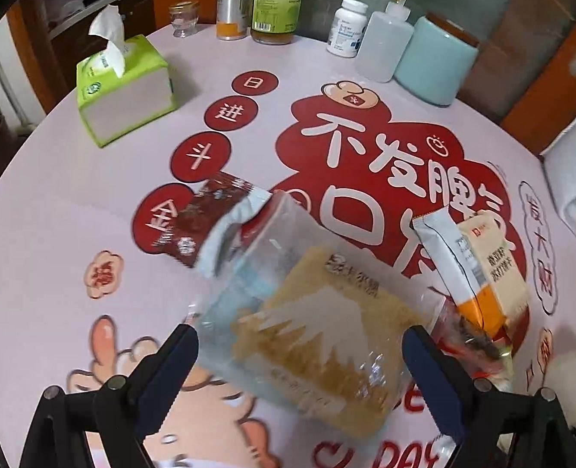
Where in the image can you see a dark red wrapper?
x=204, y=218

